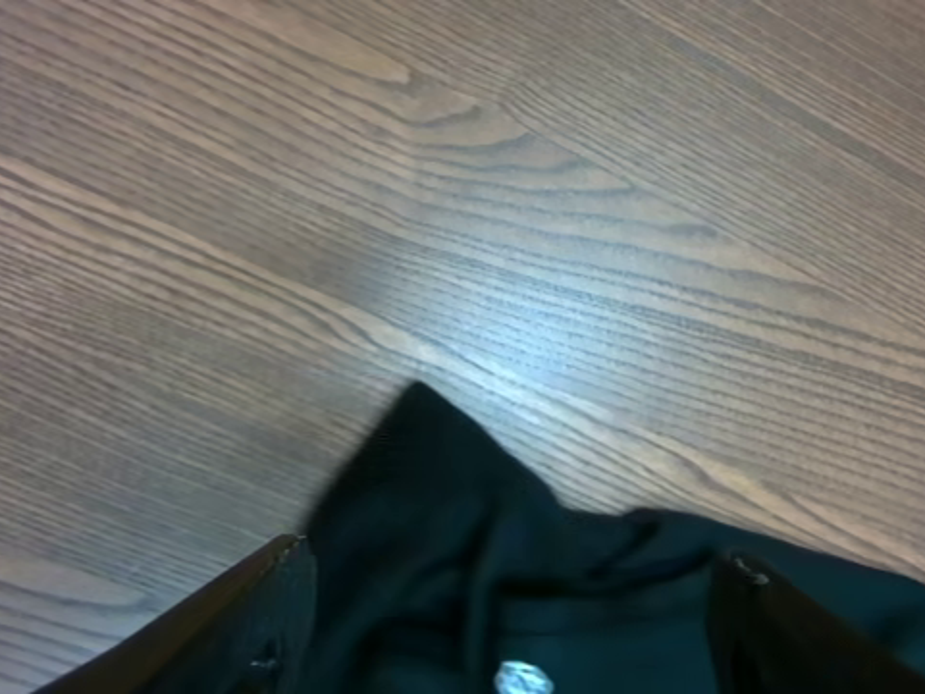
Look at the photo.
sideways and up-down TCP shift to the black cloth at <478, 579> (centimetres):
left by 1.9, down by 17.1
